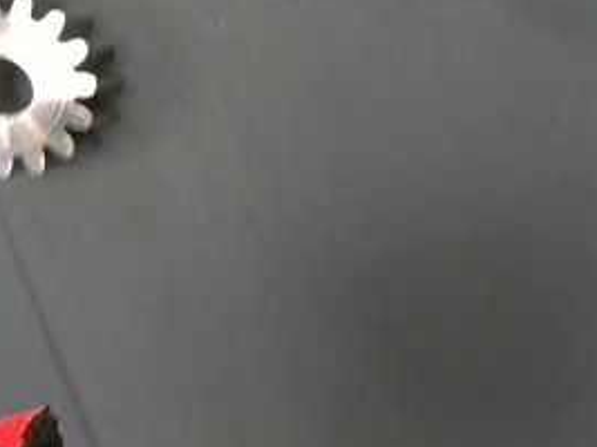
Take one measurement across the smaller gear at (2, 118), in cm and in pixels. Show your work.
Actual span ≈ 4.8 cm
Edges: (2, 10), (2, 177)
Apparent span = 177 - 10 = 167 px
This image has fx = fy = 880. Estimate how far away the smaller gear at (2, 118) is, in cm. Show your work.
Depth = focal length × actual span / apparent span = 880 × 4.8 / 167 = 25.3 cm
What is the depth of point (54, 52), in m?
0.247
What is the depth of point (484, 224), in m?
0.289
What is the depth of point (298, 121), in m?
0.276
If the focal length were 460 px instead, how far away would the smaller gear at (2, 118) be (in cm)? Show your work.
Depth = focal length × actual span / apparent span = 460 × 4.8 / 167 = 13.2 cm
